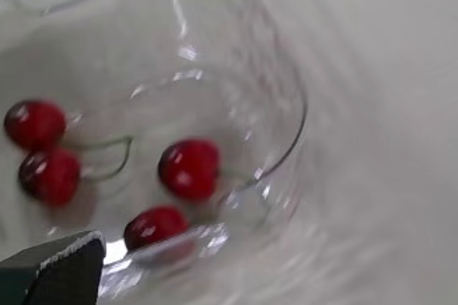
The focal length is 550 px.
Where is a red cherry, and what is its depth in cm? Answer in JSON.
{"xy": [34, 123], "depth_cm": 28.8}
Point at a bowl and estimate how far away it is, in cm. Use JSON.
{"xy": [154, 55], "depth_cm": 32.6}
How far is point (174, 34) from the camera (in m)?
0.34
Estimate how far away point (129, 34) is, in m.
0.34
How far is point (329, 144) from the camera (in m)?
0.28
